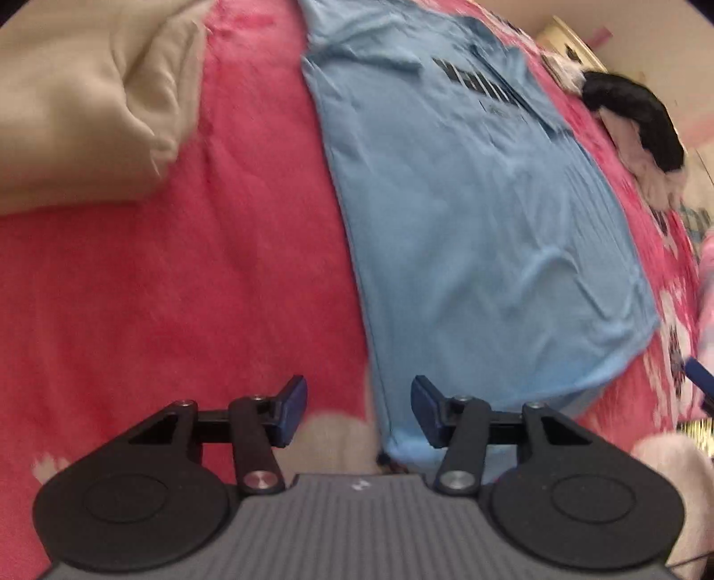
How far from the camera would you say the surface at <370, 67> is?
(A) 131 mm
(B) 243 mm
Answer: (B) 243 mm
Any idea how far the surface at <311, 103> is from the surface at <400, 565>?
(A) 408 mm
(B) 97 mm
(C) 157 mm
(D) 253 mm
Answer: (D) 253 mm
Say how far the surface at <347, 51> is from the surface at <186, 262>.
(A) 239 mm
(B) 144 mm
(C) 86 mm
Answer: (A) 239 mm
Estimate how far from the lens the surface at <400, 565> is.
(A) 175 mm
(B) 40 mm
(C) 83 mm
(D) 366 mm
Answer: (B) 40 mm
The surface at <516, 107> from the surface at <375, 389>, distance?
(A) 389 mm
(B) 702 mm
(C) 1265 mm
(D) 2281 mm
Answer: (A) 389 mm
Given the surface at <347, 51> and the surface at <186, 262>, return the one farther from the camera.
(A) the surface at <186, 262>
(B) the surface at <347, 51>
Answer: (B) the surface at <347, 51>
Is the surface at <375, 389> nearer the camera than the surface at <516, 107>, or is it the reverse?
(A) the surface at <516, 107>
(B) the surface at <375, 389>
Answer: (B) the surface at <375, 389>
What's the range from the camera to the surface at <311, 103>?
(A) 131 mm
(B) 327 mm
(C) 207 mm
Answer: (C) 207 mm
